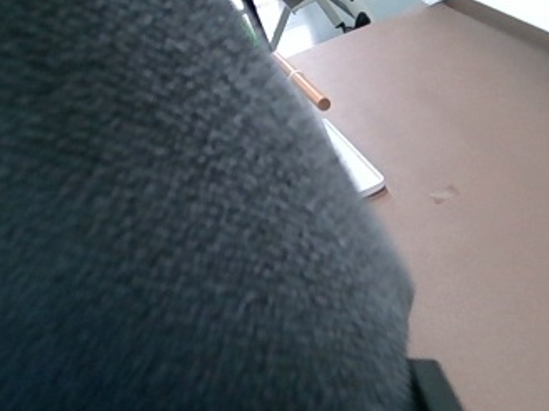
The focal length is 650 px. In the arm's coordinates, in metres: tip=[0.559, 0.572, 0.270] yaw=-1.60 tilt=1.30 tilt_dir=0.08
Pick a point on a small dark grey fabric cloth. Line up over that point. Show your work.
Small dark grey fabric cloth: at (45, 214)
Going straight down, the gripper lands: below the image
Gap right in the image ≈ 0.009 m
Gap up in the image ≈ -0.049 m (measured in the arm's xy plane; from this camera angle, the point appears above the landing spot)
Image right, in the arm's axes = (cos(yaw), sin(yaw)) = (cos(-1.60), sin(-1.60)) = (-0.029, -1.000)
Image up, in the arm's axes = (-sin(yaw), cos(yaw)) = (1.000, -0.029)
Move = gap right × image right + gap up × image up = 0.009 × (-0.029, -1.000) + (-0.049) × (1.000, -0.029) = (-0.049, -0.008) m
Goal = tip + move = (0.559, 0.572) + (-0.049, -0.008) = (0.510, 0.564) m
Length of the move = √((-0.049)² + (-0.008)²) = 0.050 m
Lined up before moving (within 0.02 m)? 0.050 ≥ 0.02, so no
